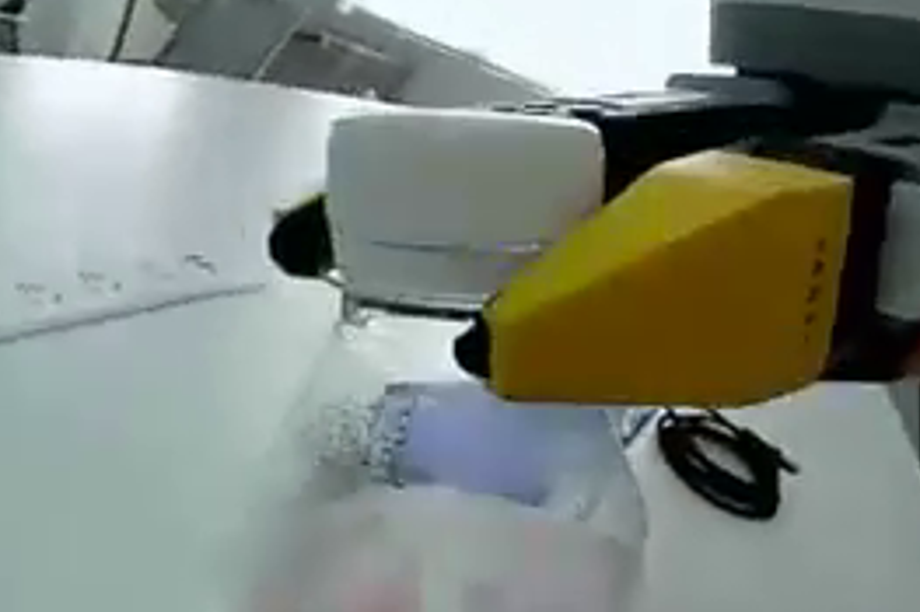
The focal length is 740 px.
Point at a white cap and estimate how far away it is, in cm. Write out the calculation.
Location: (449, 197)
Edges: (330, 208), (596, 208)
Apparent size = 596 − 330 = 266 px
True size ≈ 2.9 cm
Distance from the camera = focal length × true size / apparent size = 740 × 2.9 / 266 = 8.1 cm
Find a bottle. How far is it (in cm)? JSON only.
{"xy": [449, 547], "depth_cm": 8.4}
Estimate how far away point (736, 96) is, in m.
0.144
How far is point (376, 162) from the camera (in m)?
0.077
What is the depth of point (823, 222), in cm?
7.7
